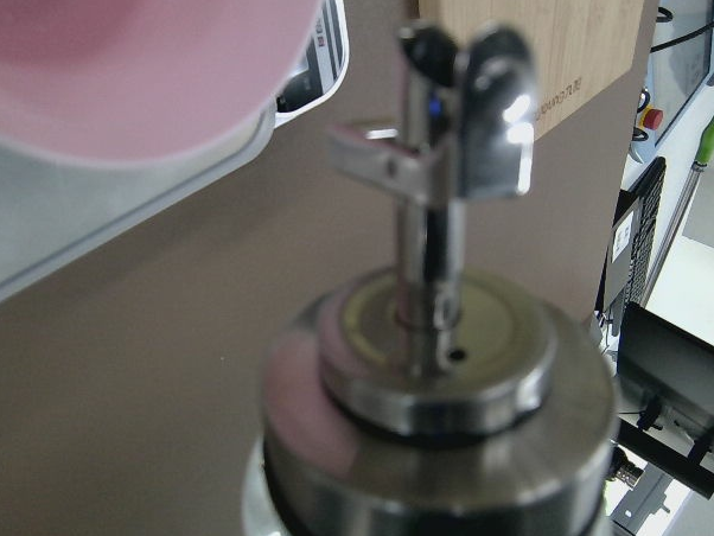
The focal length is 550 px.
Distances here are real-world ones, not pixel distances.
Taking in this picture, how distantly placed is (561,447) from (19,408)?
219 millimetres

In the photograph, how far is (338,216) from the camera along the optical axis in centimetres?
32.2

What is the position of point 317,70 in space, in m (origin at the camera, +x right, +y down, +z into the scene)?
(-0.017, -0.087, 0.240)

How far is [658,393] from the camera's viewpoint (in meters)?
0.87

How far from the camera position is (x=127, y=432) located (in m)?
0.28

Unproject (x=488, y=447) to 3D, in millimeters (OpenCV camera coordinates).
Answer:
(35, 49, 149)

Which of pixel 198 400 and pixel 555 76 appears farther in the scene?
pixel 555 76

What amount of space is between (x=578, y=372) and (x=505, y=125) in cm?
9.0

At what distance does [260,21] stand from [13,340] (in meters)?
0.18

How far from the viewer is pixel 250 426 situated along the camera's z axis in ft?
1.16

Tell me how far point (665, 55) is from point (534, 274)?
413 millimetres

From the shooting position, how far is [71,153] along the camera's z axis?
0.09 meters

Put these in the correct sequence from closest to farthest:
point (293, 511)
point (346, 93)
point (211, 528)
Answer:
1. point (293, 511)
2. point (346, 93)
3. point (211, 528)

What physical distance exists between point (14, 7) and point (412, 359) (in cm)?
14.5

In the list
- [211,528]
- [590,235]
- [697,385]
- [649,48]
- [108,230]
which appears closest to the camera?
[108,230]

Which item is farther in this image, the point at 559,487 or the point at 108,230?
the point at 108,230

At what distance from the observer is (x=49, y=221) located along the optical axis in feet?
0.57

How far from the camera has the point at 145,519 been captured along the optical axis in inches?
12.78

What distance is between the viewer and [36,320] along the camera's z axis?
224 millimetres

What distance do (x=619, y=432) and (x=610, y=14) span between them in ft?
2.51

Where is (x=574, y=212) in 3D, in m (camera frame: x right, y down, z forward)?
(0.227, -0.058, 0.571)

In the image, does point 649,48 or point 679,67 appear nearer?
point 649,48

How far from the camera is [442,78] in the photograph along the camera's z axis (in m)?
0.13
